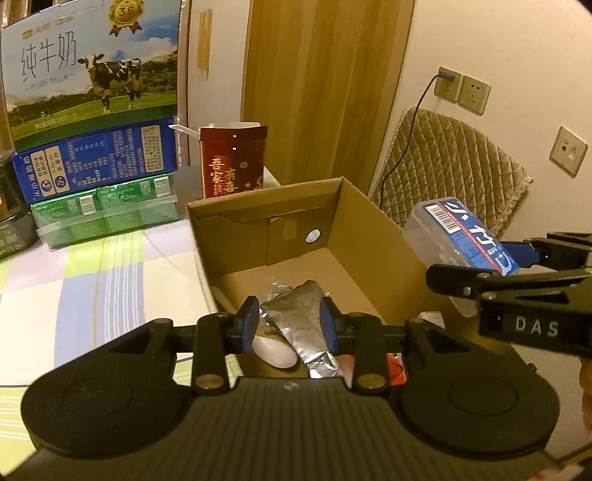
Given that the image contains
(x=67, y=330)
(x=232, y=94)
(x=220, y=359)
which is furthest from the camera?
(x=232, y=94)

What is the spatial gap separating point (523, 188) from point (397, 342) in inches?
23.25

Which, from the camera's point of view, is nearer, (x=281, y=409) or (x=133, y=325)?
(x=281, y=409)

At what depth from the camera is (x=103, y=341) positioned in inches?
9.48

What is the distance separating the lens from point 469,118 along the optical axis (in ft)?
1.825

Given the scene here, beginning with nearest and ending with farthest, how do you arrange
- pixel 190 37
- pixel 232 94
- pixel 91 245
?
pixel 91 245
pixel 232 94
pixel 190 37

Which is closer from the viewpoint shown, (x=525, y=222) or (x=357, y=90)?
(x=525, y=222)

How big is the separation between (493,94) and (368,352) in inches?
28.25

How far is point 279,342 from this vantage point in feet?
0.865

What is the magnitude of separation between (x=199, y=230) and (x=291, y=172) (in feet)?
1.493

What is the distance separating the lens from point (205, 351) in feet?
0.238

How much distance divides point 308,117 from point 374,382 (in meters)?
0.646

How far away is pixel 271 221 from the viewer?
317mm

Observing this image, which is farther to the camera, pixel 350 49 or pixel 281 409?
pixel 350 49

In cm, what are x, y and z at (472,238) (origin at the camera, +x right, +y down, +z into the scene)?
(11.6, -0.1, 15.6)

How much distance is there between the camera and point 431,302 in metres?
0.270

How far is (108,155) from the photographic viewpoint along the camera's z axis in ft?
1.064

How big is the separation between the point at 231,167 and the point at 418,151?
52.4cm

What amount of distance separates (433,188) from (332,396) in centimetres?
71.3

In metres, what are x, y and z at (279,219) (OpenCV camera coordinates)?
(-0.019, -0.024, 0.320)

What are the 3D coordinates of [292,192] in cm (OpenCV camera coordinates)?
(-0.3, -5.2, 30.4)

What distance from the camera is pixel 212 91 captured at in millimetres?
774

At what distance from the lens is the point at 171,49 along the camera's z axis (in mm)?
271
